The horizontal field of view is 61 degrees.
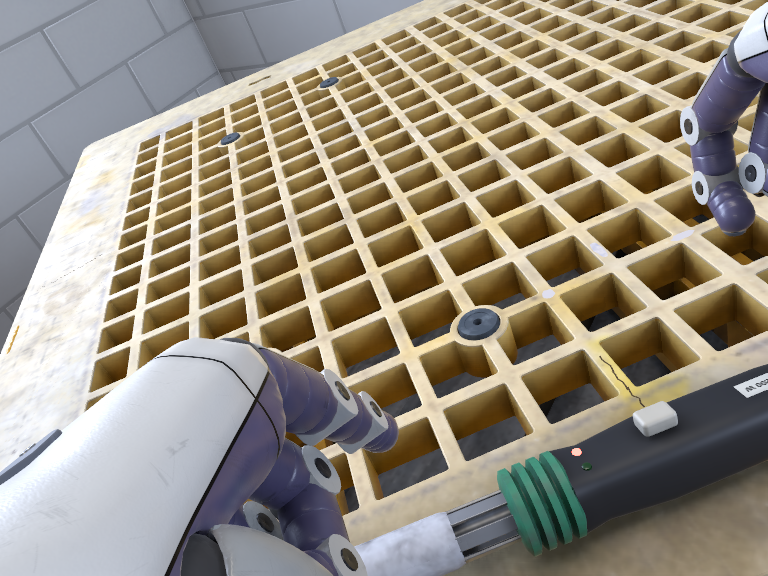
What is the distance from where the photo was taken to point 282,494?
0.170 m

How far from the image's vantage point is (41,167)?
225.8 centimetres

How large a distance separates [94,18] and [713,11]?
2265mm

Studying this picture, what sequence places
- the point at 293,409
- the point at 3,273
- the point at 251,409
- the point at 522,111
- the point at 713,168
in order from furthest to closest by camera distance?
the point at 3,273 > the point at 522,111 > the point at 713,168 > the point at 293,409 > the point at 251,409

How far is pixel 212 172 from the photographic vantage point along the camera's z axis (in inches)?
32.41

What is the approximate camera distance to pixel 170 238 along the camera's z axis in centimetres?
70.3

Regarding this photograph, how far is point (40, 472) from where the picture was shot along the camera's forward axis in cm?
9.0

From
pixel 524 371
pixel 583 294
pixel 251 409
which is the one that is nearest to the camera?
pixel 251 409

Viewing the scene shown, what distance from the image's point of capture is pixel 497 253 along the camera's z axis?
19.96 inches

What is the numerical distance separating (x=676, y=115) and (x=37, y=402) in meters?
0.581

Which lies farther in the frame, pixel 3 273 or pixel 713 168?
pixel 3 273

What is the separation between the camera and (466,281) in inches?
18.36

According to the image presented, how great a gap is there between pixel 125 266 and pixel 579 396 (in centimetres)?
48.6

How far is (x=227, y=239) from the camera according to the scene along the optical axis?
2.196 ft

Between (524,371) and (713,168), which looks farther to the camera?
(524,371)

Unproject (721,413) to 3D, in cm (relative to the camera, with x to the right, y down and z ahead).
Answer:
(14.5, 5.4, 28.1)

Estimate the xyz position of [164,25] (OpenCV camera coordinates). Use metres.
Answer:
(-0.865, -1.035, 2.570)

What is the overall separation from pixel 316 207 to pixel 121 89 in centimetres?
215.6

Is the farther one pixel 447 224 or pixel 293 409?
pixel 447 224

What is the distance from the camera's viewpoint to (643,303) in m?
0.394

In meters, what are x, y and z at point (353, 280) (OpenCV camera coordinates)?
(-0.024, -0.006, 0.513)

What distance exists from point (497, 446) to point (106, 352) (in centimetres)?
33.7

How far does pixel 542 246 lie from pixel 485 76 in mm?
347
